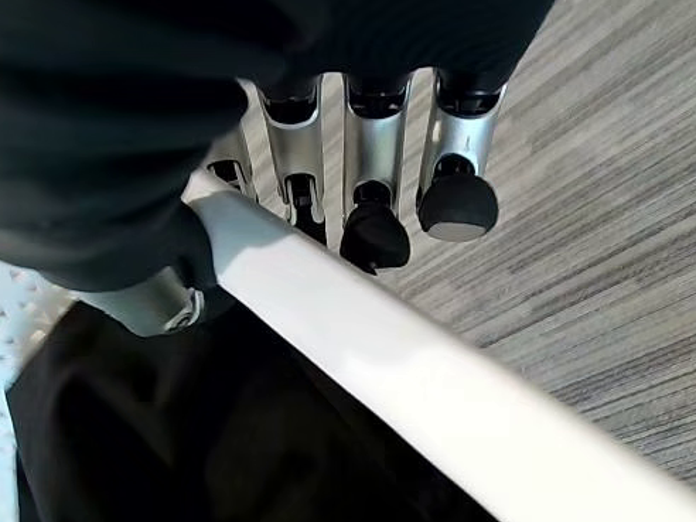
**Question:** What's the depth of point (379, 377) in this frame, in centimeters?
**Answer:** about 7.3 cm

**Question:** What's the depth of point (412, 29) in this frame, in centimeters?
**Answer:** about 7.6 cm

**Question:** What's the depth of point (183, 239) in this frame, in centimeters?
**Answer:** about 7.6 cm

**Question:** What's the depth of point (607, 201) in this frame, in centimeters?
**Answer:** about 67.1 cm

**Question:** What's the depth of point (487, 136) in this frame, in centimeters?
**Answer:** about 12.5 cm

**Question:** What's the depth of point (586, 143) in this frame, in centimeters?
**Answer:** about 70.9 cm

